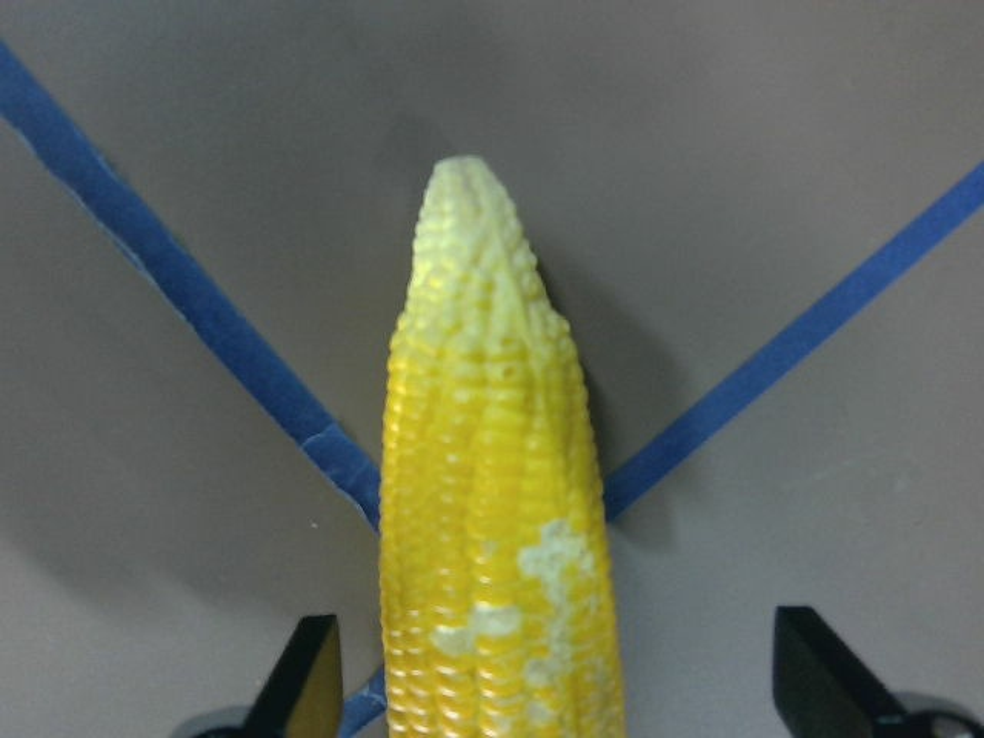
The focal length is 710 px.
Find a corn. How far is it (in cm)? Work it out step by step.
Position in the image: (500, 641)
Edges: (382, 456), (593, 443)
Apparent size = sqrt((593 - 382)^2 + (456 - 443)^2) = 211 px
Real size ≈ 4.1 cm
Distance from the camera = focal length * real size / apparent size = 710 * 4.1 / 211 = 13.8 cm
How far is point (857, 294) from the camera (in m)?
0.183
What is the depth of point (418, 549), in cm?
13.0
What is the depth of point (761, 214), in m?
0.174
